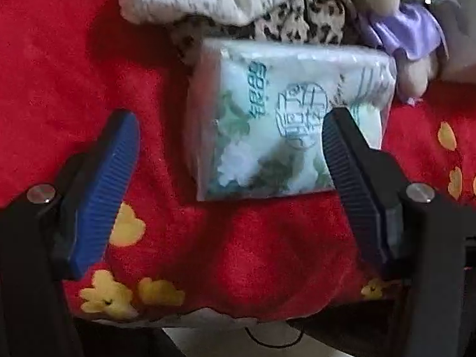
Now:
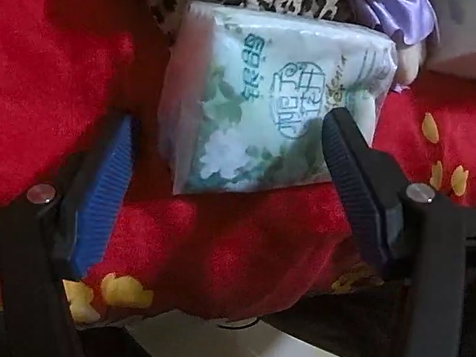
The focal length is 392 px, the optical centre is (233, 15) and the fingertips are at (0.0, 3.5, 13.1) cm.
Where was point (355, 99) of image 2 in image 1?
[360, 112]
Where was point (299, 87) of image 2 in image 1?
[303, 104]
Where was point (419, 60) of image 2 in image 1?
[429, 73]
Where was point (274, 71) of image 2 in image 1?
[278, 91]
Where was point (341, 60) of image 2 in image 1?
[340, 79]
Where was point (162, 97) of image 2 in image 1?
[185, 119]
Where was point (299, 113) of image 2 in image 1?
[305, 127]
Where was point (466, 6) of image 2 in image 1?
[470, 17]
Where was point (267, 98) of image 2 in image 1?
[273, 114]
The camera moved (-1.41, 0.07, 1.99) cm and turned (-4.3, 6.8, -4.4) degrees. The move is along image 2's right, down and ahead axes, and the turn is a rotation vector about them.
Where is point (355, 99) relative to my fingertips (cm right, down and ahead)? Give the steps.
Same point in image 1: (360, 112)
Lens distortion: small
Without the rotation = (360, 112) rotated by (4.3, -6.8, 4.4) degrees = (302, 86)
Parallax in x = 302 - 355 = -53 px
Pixels from centre = 302 - 233 = 69 px
Depth = (focal length · move right - pixels from centre · move ahead) / parallax = (392 · (-1.41) - 69 · 1.99) / (-53) = (-552.72 - 137.31) / (-53) = -690.03 / (-53) = 13.0 cm
Right of the camera ≈ 4.3 cm
Down from the camera ≈ 2.9 cm
From the fingertips = (right, down, depth) - fingertips = (4.3, 2.9, 13.0) - (0.0, 3.5, 13.1) = (4.3, -0.6, -0.1) cm
Would closing now pinch that exact spot? maybe
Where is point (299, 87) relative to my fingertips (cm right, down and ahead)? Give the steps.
Same point in image 1: (303, 104)
Lens distortion: small
Without the rotation = (303, 104) rotated by (4.3, -6.8, 4.4) degrees = (249, 76)
Parallax in x = 249 - 299 = -50 px
Pixels from centre = 249 - 233 = 16 px
Depth = (focal length · move right - pixels from centre · move ahead) / parallax = (392 · (-1.41) - 16 · 1.99) / (-50) = (-552.72 - 31.84) / (-50) = -584.56 / (-50) = 11.7 cm
Right of the camera = (x - centre x) · depth / focal length = (299 - 233) · 11.7 / 392 = 2.0 cm
Down from the camera = (y - centre y) · depth / focal length = (87 - 15) · 11.7 / 392 = 2.1 cm
From the fingertips = (right, down, depth) - fingertips = (2.0, 2.1, 11.7) - (0.0, 3.5, 13.1) = (2.0, -1.4, -1.4) cm
Would closing now pinch that exact spot? maybe
